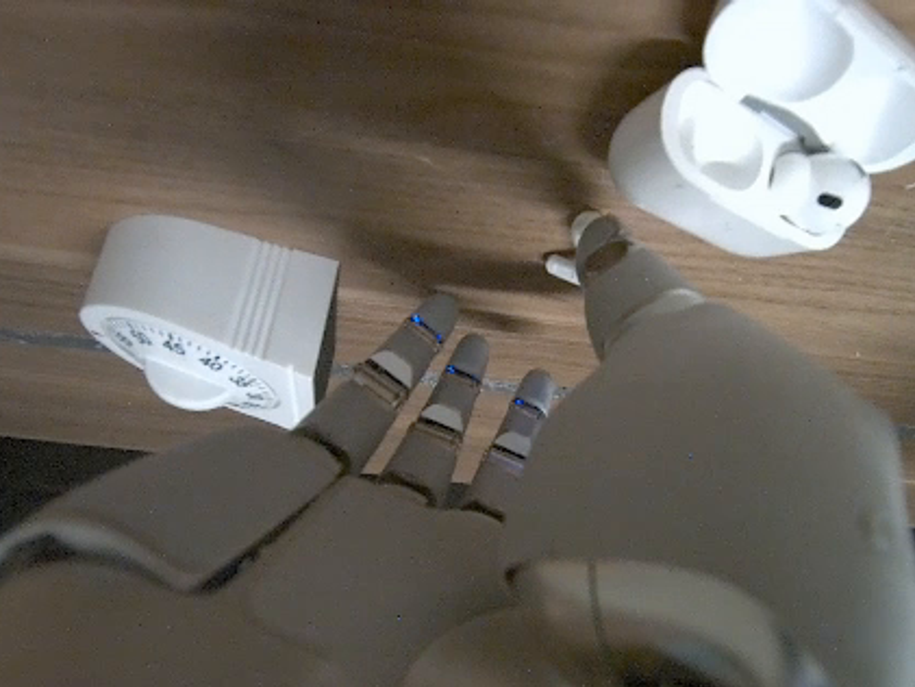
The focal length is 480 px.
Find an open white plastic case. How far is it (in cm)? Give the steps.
Pixel: (781, 131)
Edge pixels: (703, 65), (866, 205)
Apparent size = √((866 - 703)² + (205 - 65)²) = 215 px
True size ≈ 4.7 cm
Distance = focal length · true size / apparent size = 480 · 4.7 / 215 = 10.5 cm
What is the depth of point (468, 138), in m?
0.131
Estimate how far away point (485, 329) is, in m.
0.223
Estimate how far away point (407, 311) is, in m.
0.214
